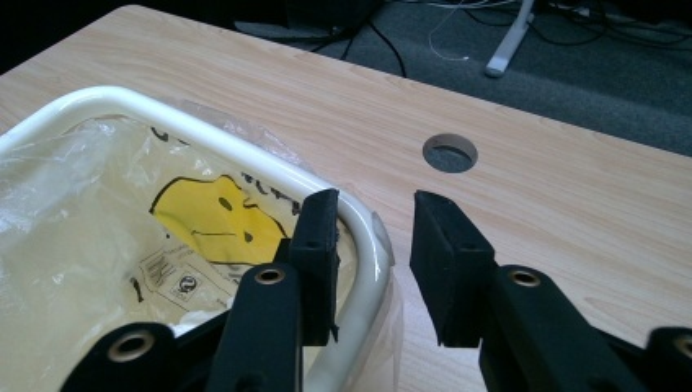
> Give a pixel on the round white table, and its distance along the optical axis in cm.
The camera can't see the round white table from here.
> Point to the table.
448,151
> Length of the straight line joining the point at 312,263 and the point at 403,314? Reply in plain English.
About 19.2 cm, straight-line.
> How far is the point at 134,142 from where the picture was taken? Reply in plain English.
Looks like 15.1 cm.
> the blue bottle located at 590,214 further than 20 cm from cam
I can't answer that: there isn't a blue bottle in the photo.
